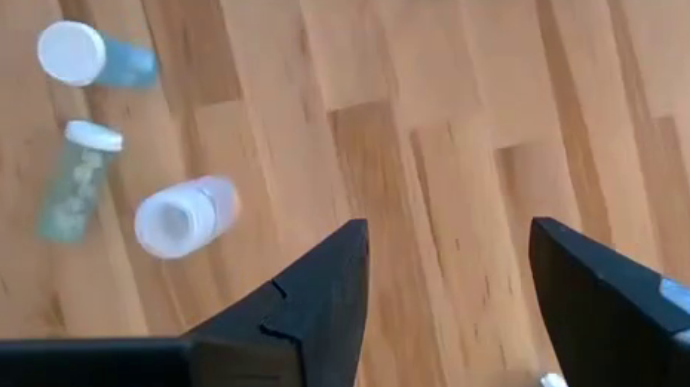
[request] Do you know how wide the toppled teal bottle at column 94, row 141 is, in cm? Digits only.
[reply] 2.5
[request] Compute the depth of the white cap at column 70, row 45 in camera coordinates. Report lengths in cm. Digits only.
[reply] 21.1
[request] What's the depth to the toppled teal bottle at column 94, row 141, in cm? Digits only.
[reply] 25.0
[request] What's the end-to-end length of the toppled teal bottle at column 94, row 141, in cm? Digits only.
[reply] 6.9
